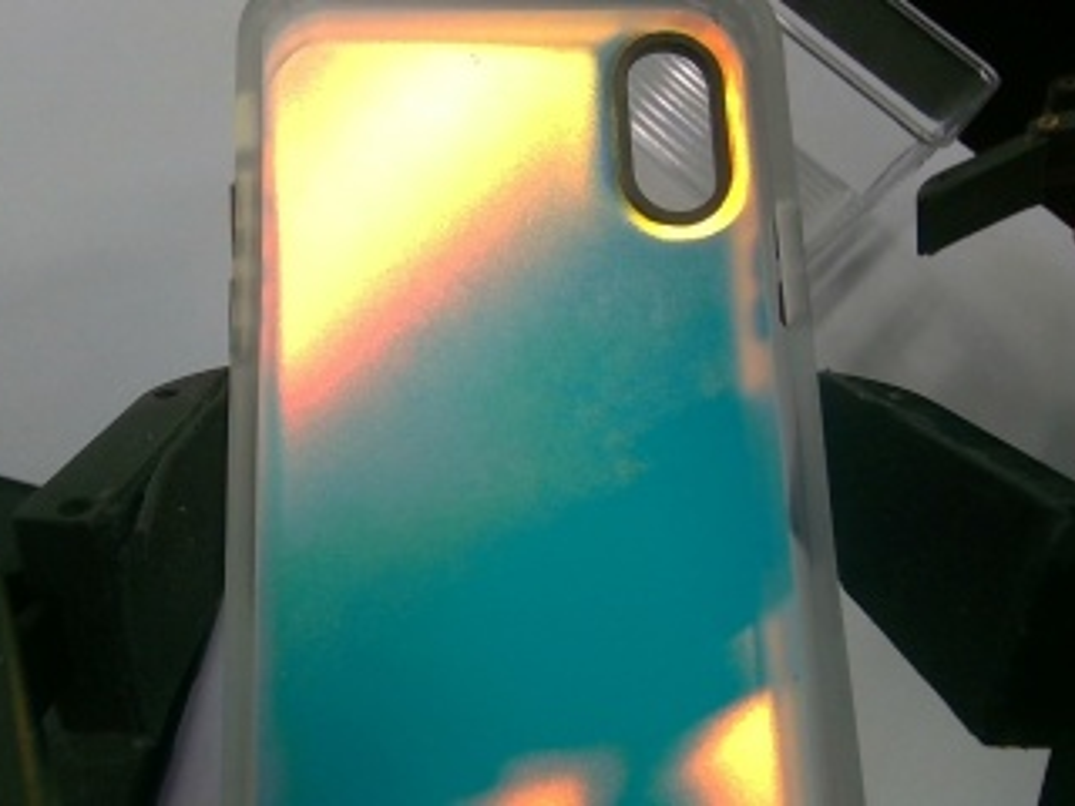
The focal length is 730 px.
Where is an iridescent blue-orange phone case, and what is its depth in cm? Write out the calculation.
Pixel: (525, 438)
Endpoints: (230, 403), (818, 403)
Size in pixels = 818 - 230 = 588 px
Real size ~ 6.7 cm
Depth = focal length * real size / size in pixels = 730 * 6.7 / 588 = 8.3 cm
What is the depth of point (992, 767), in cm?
21.2
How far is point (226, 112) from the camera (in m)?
0.246
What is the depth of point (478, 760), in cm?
7.6
